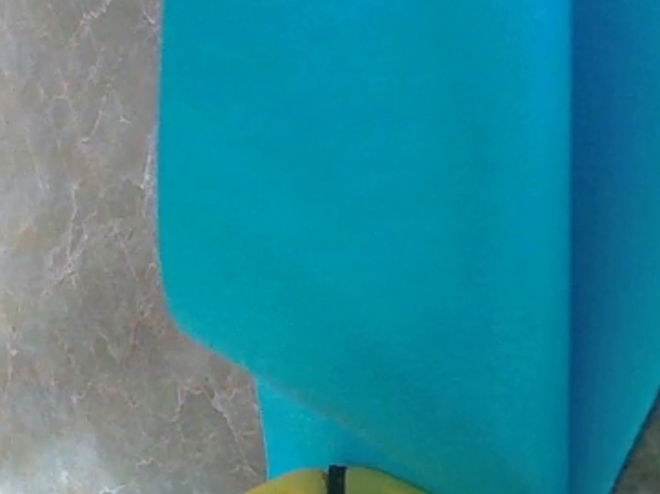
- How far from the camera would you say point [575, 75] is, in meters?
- About 0.060 meters
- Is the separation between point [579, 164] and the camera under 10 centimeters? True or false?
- True
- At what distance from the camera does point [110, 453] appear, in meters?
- About 0.180 meters
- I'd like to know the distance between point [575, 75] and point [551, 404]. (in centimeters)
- About 3.0 centimeters
